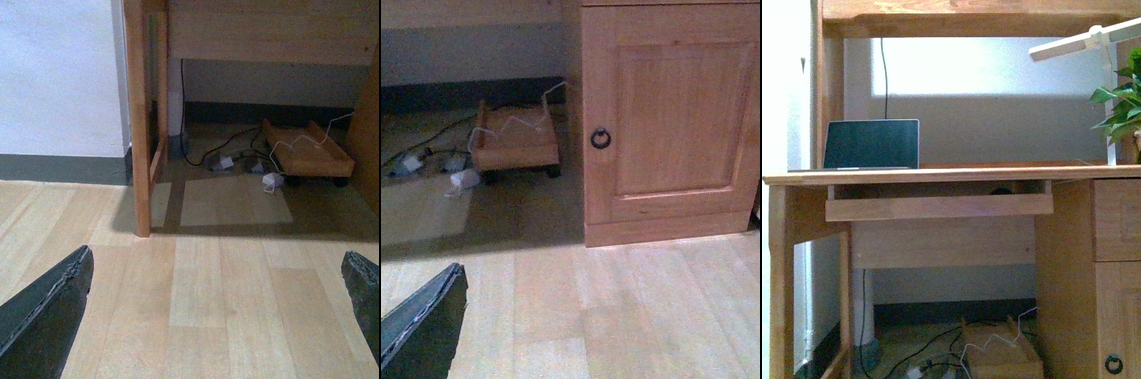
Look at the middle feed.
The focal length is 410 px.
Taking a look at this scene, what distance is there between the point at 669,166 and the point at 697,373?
405 millimetres

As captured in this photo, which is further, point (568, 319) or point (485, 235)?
point (485, 235)

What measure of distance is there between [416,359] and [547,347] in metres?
0.690

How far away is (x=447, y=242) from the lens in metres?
1.013

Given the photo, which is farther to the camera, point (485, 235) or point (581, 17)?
point (485, 235)

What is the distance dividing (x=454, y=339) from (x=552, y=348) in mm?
672

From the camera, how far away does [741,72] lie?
0.773 metres

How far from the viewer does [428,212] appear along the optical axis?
113.3cm

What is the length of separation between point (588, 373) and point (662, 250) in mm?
365

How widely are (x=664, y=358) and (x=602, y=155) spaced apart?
0.401 meters

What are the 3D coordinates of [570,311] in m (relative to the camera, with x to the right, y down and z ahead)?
(0.001, 0.239, 0.794)

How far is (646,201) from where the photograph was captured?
2.909ft

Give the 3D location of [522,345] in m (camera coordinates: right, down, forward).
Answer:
(-0.085, 0.279, 0.731)

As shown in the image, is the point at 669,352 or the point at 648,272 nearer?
the point at 669,352

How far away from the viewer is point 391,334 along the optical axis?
76mm

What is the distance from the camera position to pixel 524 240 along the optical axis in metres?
0.997

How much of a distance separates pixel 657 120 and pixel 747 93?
0.190 meters

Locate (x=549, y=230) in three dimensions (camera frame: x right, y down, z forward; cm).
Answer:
(-5.3, 10.3, 102.9)

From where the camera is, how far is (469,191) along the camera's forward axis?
1.215 metres

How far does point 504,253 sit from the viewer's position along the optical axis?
95.9cm

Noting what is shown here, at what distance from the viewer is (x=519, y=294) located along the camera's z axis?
84.1cm
